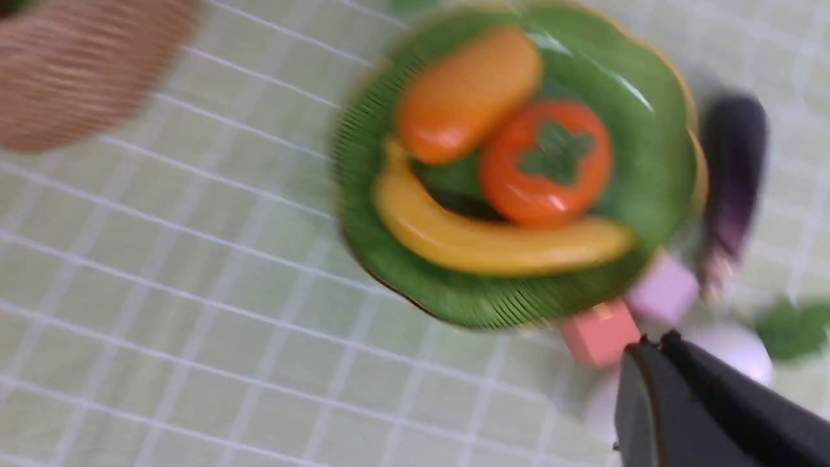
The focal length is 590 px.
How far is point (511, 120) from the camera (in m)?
0.342
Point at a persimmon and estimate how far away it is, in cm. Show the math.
Location: (546, 167)
Opposite edges: (499, 212), (599, 118)
Span in the image = sqrt((599 - 499)^2 + (212 - 118)^2) = 137 px
Physical span ≈ 7.9 cm
Distance from the camera = focal length * physical span / span in the image = 590 * 7.9 / 137 = 34.0 cm
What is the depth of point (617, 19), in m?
0.436
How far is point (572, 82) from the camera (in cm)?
36.8
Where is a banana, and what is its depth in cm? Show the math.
Location: (488, 248)
Opposite edges: (374, 185), (588, 267)
Span in the image = sqrt((588 - 374)^2 + (267 - 185)^2) = 229 px
Physical span ≈ 13.2 cm
Distance from the camera = focal length * physical span / span in the image = 590 * 13.2 / 229 = 34.0 cm
